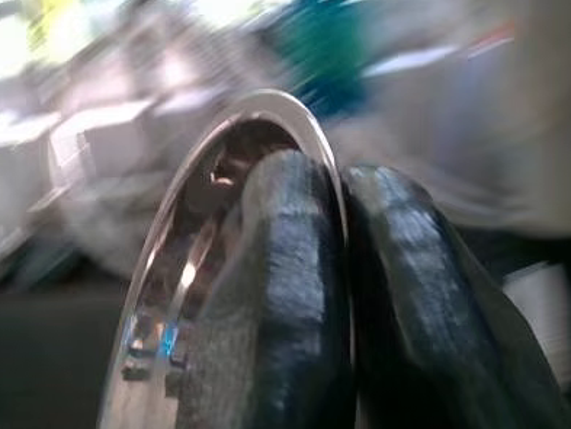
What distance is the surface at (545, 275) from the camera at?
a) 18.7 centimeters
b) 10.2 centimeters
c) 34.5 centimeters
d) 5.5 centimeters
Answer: c
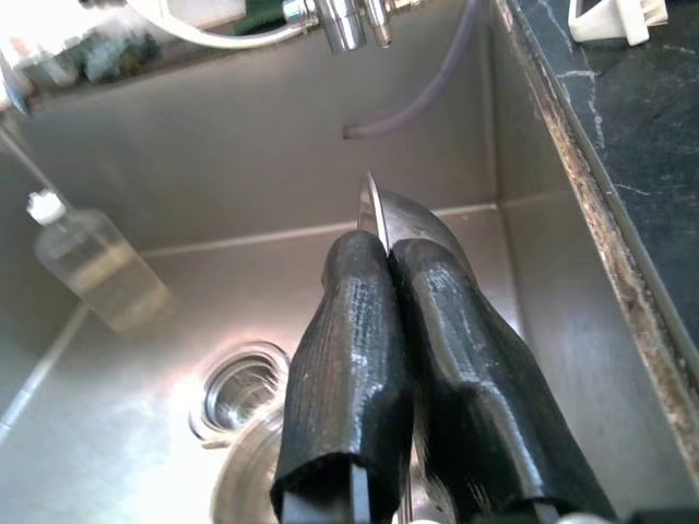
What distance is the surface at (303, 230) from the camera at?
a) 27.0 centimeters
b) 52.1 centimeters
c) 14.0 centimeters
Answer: b
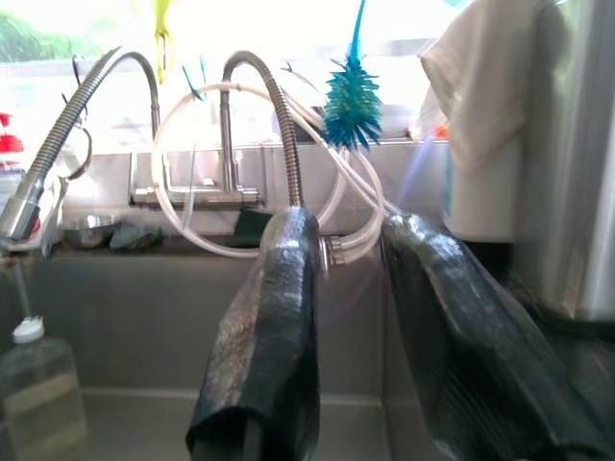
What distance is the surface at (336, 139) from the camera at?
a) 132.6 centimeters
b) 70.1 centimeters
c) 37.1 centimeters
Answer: c
